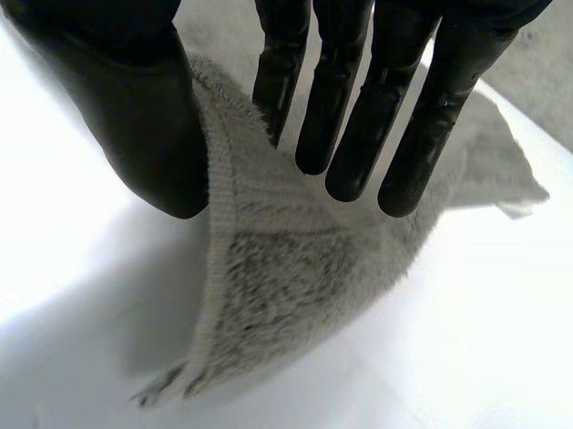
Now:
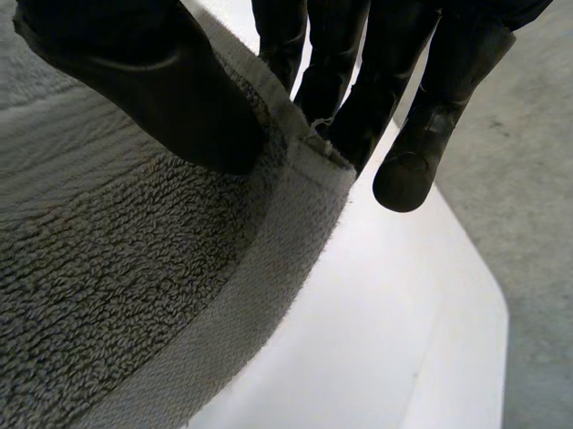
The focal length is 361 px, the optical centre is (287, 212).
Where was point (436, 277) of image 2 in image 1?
out of view
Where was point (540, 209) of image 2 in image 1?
out of view
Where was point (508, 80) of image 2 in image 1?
out of view
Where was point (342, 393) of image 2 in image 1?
out of view
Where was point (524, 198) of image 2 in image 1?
out of view
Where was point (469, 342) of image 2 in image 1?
out of view
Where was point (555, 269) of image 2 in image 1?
out of view
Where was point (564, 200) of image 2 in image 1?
out of view
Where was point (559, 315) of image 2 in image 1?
out of view
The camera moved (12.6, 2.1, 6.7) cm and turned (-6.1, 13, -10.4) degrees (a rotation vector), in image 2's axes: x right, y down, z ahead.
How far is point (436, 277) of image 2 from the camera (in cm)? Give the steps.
Same point in image 1: out of view, so can't triangulate
Depth ≈ 38.4 cm
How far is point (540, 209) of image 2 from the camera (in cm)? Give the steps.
Same point in image 1: out of view, so can't triangulate
Depth ≈ 46.6 cm
